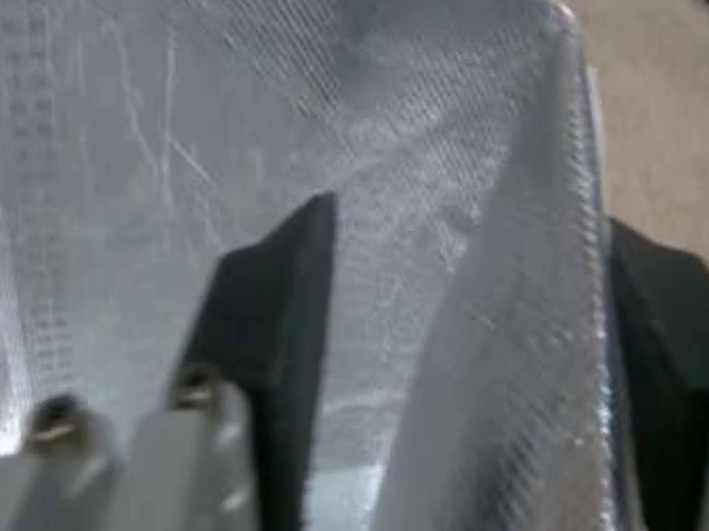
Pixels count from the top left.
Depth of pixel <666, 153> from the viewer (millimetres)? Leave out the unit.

608

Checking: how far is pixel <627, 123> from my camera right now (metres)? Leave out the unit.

0.624

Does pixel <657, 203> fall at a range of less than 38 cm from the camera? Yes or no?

no

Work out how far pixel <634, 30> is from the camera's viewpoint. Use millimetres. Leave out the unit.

755

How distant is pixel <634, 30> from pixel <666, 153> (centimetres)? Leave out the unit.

19.7

